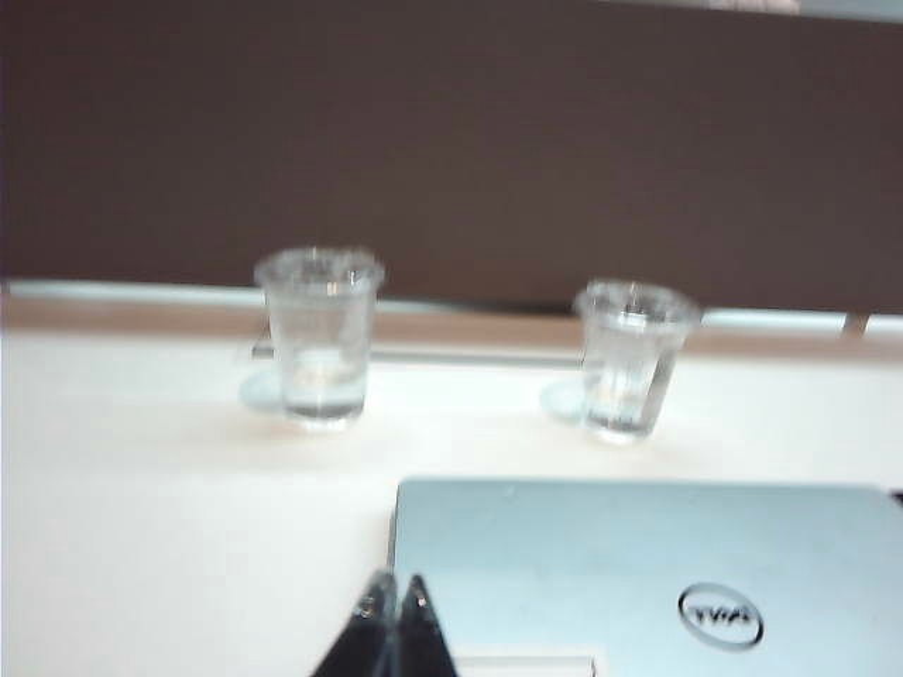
**Question:** How far off are the gripper fingertips from the laptop?
A: 12.7 centimeters B: 29.2 centimeters C: 19.3 centimeters
**Answer:** B

**Question:** The cup at <320, 289>: left or right of the hand?
A: left B: right
**Answer:** A

**Question:** the depth at the cup at <320, 289>?
A: 44.9 centimeters B: 209.3 centimeters C: 451.8 centimeters D: 97.0 centimeters
**Answer:** A

